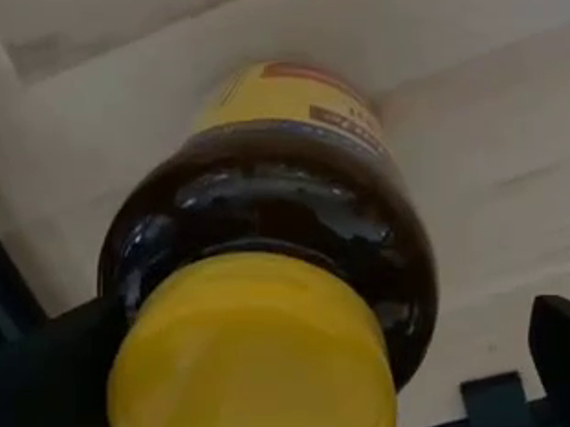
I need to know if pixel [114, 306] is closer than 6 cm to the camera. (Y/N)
N

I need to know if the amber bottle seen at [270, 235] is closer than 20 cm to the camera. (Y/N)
Y

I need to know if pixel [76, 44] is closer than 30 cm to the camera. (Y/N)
Y

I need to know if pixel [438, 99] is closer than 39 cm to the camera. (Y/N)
Y

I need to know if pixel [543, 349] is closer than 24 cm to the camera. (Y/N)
Y

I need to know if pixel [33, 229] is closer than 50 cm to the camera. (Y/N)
Y

